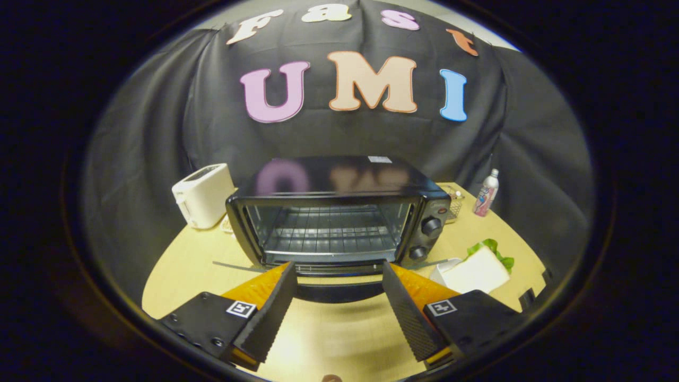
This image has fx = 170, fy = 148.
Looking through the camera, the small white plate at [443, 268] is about 10.3 inches away.
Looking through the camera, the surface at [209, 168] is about 18.0 inches away.
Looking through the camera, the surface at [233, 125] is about 19.9 inches away.
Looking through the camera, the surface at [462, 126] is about 24.2 inches away.
